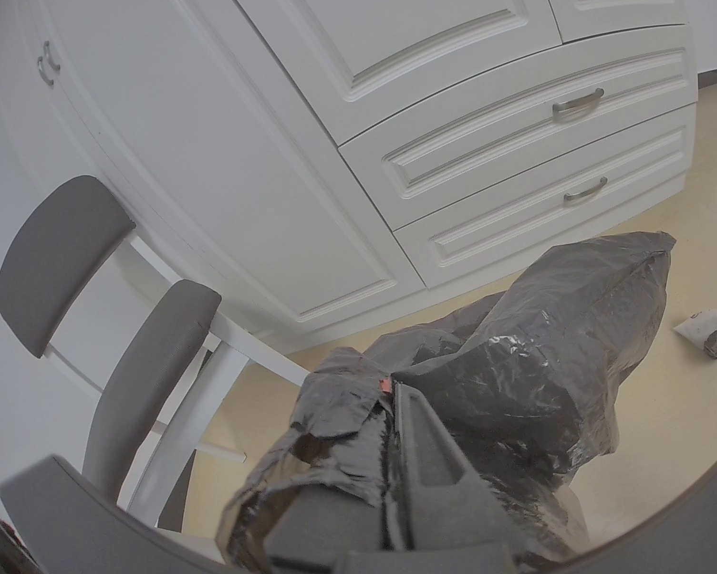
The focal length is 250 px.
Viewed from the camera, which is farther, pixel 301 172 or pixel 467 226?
pixel 467 226

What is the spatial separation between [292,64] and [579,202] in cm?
58.5

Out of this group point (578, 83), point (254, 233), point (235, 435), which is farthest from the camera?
point (235, 435)

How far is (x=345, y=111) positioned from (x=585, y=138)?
0.422m

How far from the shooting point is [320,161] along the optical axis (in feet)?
1.202

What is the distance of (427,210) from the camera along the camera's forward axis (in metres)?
0.420

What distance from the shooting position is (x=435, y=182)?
382mm

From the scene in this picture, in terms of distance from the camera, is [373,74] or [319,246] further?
[319,246]

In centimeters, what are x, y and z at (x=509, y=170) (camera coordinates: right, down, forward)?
(25.9, -19.9, 34.7)

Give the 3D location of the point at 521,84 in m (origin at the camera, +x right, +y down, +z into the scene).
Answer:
(0.235, -0.297, 0.244)

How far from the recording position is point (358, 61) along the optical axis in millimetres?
256

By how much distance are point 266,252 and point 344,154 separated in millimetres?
267

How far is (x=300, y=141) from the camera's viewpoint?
0.344m

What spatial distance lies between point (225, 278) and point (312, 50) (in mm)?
511

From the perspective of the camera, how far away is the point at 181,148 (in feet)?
1.136

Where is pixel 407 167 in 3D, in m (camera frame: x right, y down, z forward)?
(0.077, -0.192, 0.365)

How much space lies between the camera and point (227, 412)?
2.762ft

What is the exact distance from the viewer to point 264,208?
434 mm

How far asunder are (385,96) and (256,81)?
191mm

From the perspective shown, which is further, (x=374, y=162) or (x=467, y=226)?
(x=467, y=226)

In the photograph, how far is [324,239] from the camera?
1.575 feet

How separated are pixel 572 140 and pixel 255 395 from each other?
1.105m

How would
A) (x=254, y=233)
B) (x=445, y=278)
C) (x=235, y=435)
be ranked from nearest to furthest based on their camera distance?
1. (x=254, y=233)
2. (x=445, y=278)
3. (x=235, y=435)
